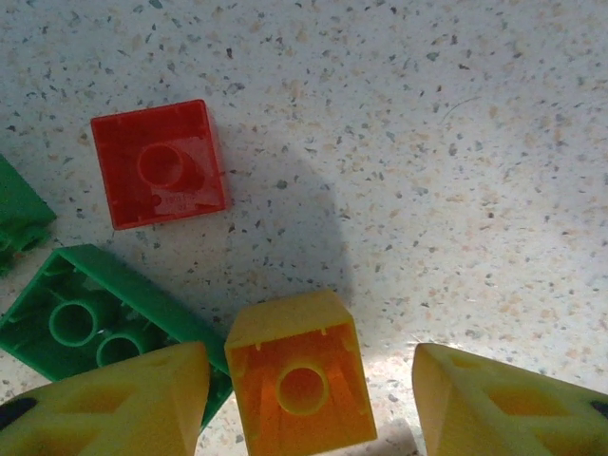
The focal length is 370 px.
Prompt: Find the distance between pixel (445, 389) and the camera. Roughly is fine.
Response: 7 cm

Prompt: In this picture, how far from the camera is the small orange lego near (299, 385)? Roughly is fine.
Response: 9 cm

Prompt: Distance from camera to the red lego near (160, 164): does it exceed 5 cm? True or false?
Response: True

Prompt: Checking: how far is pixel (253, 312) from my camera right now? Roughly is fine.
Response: 12 cm

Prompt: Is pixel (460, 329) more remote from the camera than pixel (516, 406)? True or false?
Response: True

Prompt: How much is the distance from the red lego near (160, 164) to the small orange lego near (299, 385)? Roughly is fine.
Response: 7 cm

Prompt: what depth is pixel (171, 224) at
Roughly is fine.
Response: 13 cm

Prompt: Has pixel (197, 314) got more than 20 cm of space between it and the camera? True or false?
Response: False

